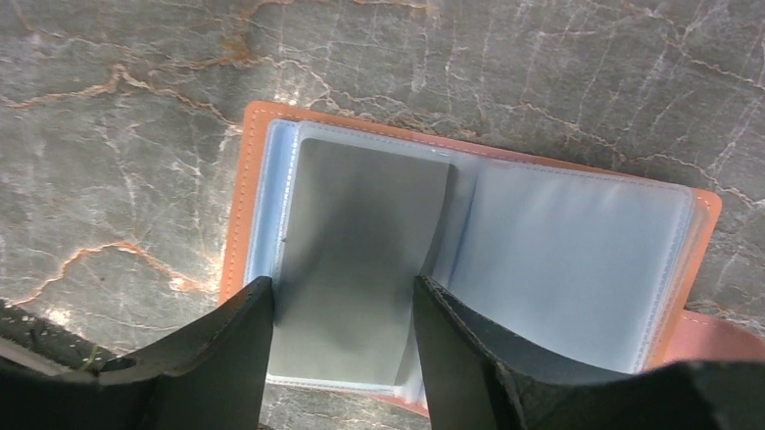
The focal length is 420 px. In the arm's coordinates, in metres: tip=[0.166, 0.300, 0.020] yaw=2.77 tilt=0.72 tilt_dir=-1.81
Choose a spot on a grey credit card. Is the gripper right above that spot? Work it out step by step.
Grey credit card: pixel (361, 255)
Going straight down, the gripper lands at: (344, 285)
Gap right in the picture ~ 0.005 m
Gap up in the picture ~ 0.011 m
Picture right, in the arm's axes = (cos(yaw), sin(yaw)) = (cos(2.77), sin(2.77)) = (-0.932, 0.363)
Picture up, in the arm's axes = (-sin(yaw), cos(yaw)) = (-0.363, -0.932)
Move = gap right * picture right + gap up * picture up = 0.005 * (-0.932, 0.363) + 0.011 * (-0.363, -0.932) = (-0.009, -0.008) m
New position = tip + move = (0.166, 0.300) + (-0.009, -0.008) = (0.157, 0.292) m
Distance to move = sqrt((-0.009)**2 + (-0.008)**2) = 0.012 m
Lined up (within 0.02 m)? 0.012 < 0.02, so yes
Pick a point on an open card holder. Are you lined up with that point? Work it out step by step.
Open card holder: pixel (562, 264)
Going straight down, the gripper lands at: (344, 285)
Gap right in the picture ~ 0.068 m
Gap up in the picture ~ 0.012 m
Picture right, in the arm's axes = (cos(yaw), sin(yaw)) = (cos(2.77), sin(2.77)) = (-0.932, 0.363)
Picture up, in the arm's axes = (-sin(yaw), cos(yaw)) = (-0.363, -0.932)
Move = gap right * picture right + gap up * picture up = 0.068 * (-0.932, 0.363) + 0.012 * (-0.363, -0.932) = (-0.068, 0.013) m
New position = tip + move = (0.166, 0.300) + (-0.068, 0.013) = (0.098, 0.313) m
Distance to move = sqrt((-0.068)**2 + 0.013**2) = 0.069 m
Lined up (within 0.02 m)? 0.069 >= 0.02, so no
